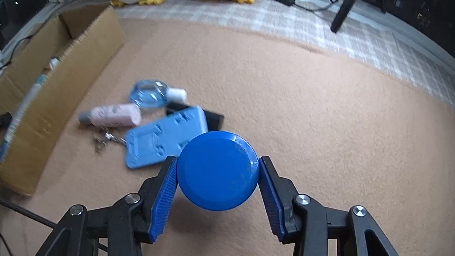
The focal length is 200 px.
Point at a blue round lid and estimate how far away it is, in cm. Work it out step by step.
Position in the image: (218, 165)
Edge pixels: (176, 170), (258, 170)
Size in pixels = 258 - 176 = 82 px
Physical size ~ 4.6 cm
Depth = focal length * physical size / size in pixels = 200 * 4.6 / 82 = 11.2 cm
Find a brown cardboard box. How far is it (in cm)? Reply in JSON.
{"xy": [85, 38], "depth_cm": 18.0}
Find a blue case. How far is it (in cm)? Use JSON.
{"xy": [151, 142], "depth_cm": 16.1}
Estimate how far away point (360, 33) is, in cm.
26.2
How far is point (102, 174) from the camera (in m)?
0.157
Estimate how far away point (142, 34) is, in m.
0.270
